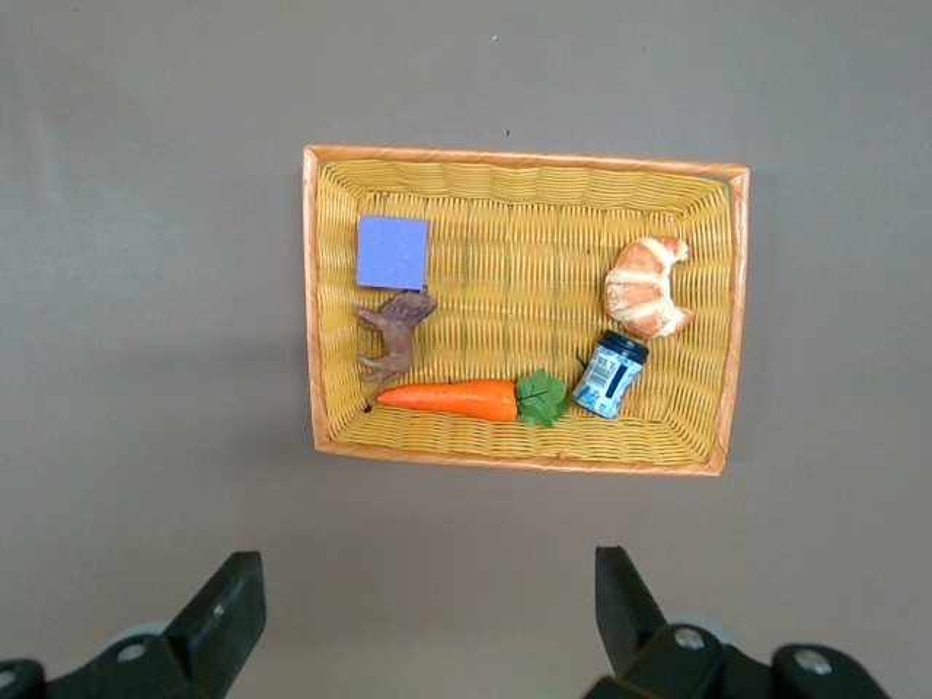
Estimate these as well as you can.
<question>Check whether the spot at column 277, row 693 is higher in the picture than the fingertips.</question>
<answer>No.</answer>
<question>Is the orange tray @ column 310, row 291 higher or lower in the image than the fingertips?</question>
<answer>Higher.</answer>
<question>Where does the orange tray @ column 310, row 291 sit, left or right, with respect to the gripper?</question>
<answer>Left.</answer>
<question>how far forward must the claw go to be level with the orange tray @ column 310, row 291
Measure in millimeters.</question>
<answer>354 mm.</answer>
